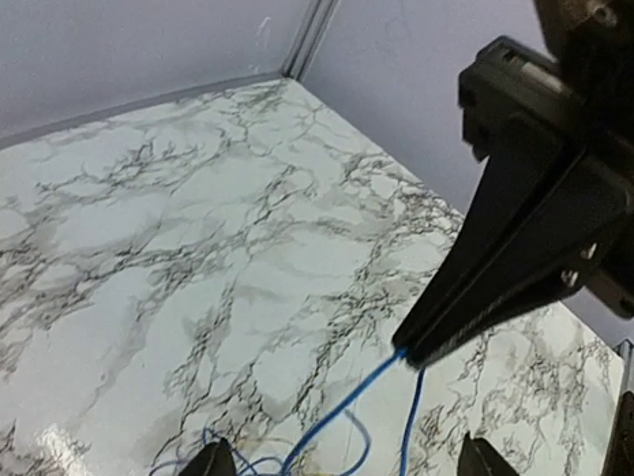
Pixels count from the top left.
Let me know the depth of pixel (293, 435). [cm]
34 centimeters
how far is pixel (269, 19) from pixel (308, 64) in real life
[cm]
14 centimeters
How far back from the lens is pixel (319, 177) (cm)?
58 centimeters
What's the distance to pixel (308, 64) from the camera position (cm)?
78 centimeters
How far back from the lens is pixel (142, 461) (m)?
0.28 meters
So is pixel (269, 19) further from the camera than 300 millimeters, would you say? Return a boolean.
True
